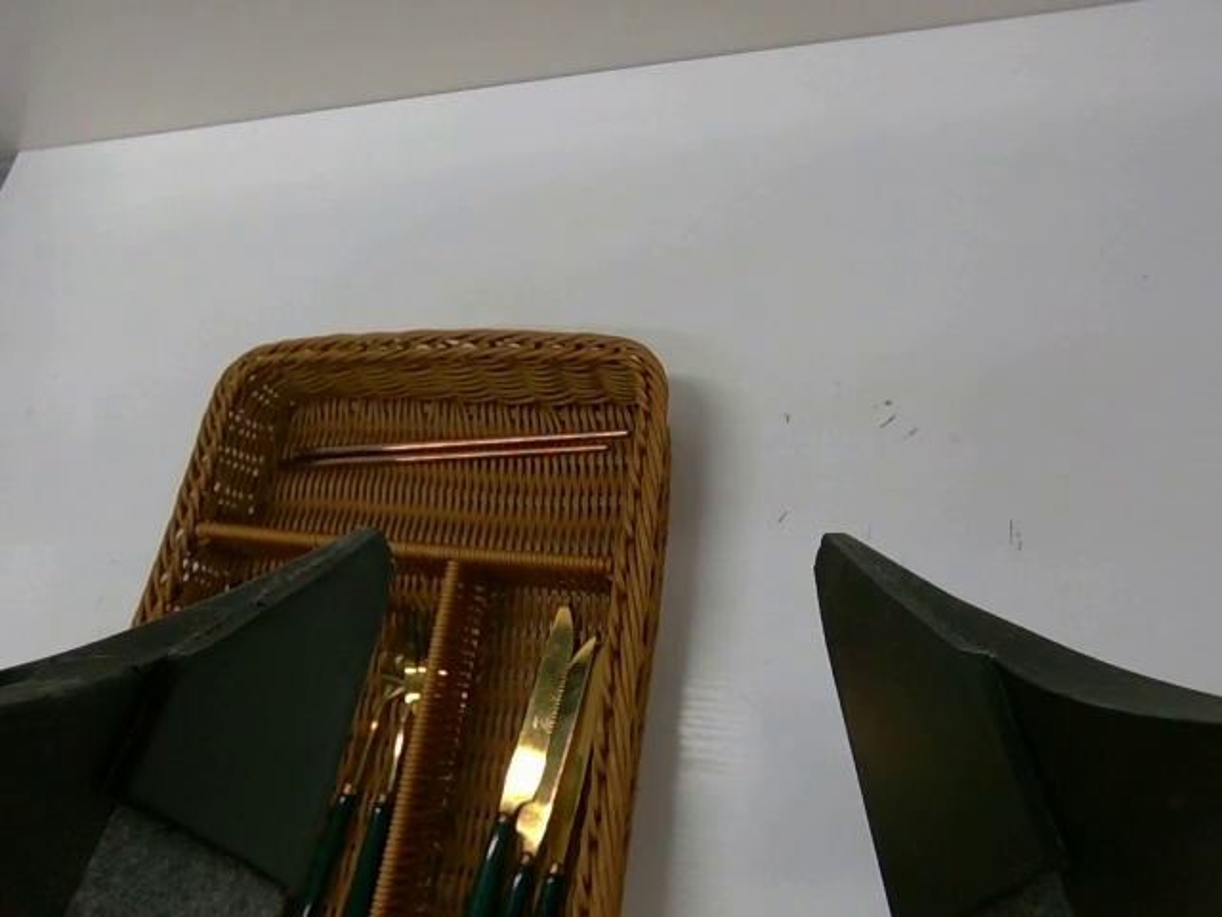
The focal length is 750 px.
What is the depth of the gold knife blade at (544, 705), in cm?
37.1
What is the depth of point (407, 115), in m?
0.606
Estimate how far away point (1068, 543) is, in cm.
37.0
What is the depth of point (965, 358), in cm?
41.9
